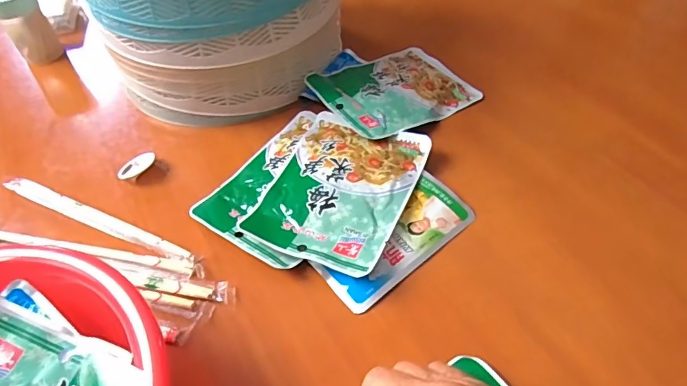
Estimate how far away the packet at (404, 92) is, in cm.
46.4
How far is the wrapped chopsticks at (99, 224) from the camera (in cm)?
38.9
